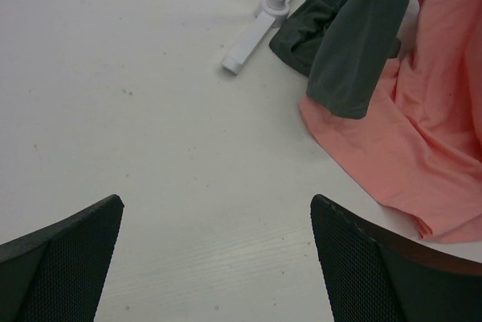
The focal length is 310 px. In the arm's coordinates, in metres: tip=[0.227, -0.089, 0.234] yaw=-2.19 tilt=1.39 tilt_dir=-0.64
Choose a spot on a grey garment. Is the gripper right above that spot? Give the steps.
Grey garment: pixel (357, 43)
Going straight down, the gripper lands at: (193, 294)
Error right in the picture ≈ 0.160 m
Error up in the picture ≈ 0.233 m
Picture right, in the arm's axes = (cos(yaw), sin(yaw)) = (cos(-2.19), sin(-2.19)) = (-0.580, -0.814)
Picture up, in the arm's axes = (-sin(yaw), cos(yaw)) = (0.814, -0.580)
Move = error right × picture right + error up × picture up = 0.160 × (-0.580, -0.814) + 0.233 × (0.814, -0.580) = (0.097, -0.265) m
Target = tip + move = (0.227, -0.089) + (0.097, -0.265) = (0.324, -0.354) m
Distance to move = √(0.097² + (-0.265)²) = 0.282 m
Lined up (within 0.02 m)? 0.282 ≥ 0.02, so no
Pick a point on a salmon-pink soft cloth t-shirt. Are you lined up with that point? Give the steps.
Salmon-pink soft cloth t-shirt: pixel (413, 153)
Going straight down, the gripper lands at: (193, 294)
Error right in the picture ≈ 0.314 m
Error up in the picture ≈ 0.197 m
Picture right, in the arm's axes = (cos(yaw), sin(yaw)) = (cos(-2.19), sin(-2.19)) = (-0.580, -0.814)
Picture up, in the arm's axes = (-sin(yaw), cos(yaw)) = (0.814, -0.580)
Move = error right × picture right + error up × picture up = 0.314 × (-0.580, -0.814) + 0.197 × (0.814, -0.580) = (-0.022, -0.370) m
Target = tip + move = (0.227, -0.089) + (-0.022, -0.370) = (0.205, -0.459) m
Distance to move = √((-0.022)² + (-0.370)²) = 0.371 m
Lined up (within 0.02 m)? 0.371 ≥ 0.02, so no
